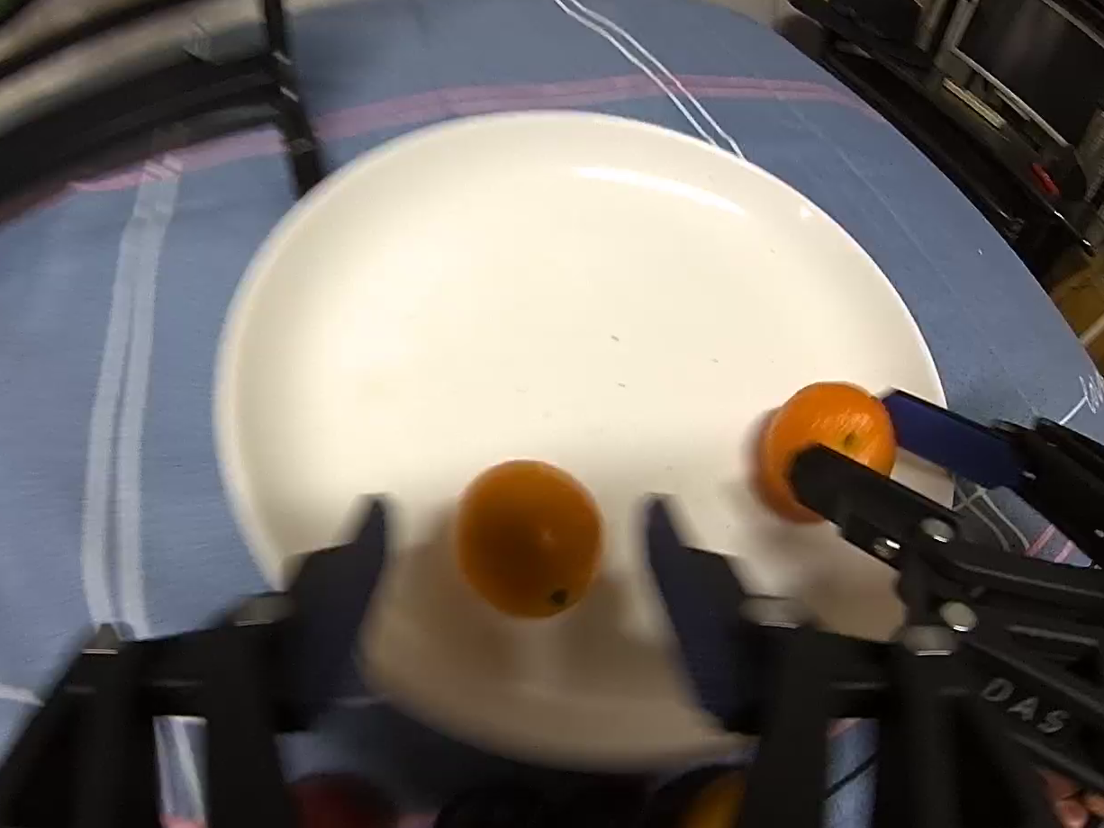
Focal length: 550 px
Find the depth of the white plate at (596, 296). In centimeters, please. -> 21cm.
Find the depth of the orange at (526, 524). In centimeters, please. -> 12cm.
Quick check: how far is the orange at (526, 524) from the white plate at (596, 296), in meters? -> 0.11m.
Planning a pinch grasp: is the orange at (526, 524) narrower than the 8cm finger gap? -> Yes.
